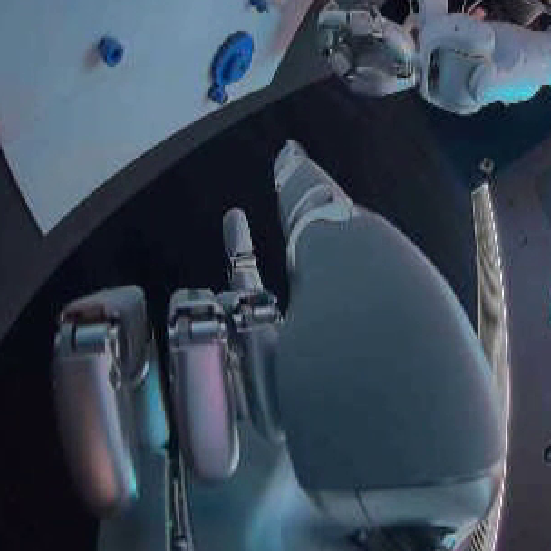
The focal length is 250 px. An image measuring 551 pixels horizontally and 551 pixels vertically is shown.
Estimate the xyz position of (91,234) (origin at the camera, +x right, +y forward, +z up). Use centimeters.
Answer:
(-23.2, 26.0, 3.9)

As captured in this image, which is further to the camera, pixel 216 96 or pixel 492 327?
pixel 492 327

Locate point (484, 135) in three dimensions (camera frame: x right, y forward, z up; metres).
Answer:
(2.161, 1.785, 1.184)

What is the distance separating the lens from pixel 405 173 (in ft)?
4.650

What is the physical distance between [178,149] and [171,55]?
0.527 feet

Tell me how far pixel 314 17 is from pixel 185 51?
0.831ft

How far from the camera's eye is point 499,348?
120.4cm

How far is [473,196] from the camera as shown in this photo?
6.708ft

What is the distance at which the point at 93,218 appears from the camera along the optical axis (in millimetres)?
249

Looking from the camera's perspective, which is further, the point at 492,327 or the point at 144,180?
the point at 492,327

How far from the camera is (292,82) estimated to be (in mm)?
489

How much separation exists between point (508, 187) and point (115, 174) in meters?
2.969

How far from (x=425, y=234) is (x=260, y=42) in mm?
1424

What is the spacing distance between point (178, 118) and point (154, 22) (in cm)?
12.9

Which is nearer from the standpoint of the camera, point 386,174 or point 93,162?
point 93,162

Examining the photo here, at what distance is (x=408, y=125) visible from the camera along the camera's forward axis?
170.0 centimetres

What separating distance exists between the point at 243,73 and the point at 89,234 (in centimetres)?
24.8

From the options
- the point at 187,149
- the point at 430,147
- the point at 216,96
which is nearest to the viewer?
the point at 216,96

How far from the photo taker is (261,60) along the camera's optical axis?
309mm

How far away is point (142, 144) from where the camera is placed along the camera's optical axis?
0.764ft

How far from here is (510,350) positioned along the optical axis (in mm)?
1140

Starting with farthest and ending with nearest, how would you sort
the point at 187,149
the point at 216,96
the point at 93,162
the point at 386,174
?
the point at 386,174 → the point at 187,149 → the point at 216,96 → the point at 93,162

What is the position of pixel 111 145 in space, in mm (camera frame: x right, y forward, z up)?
(-157, 191, 95)
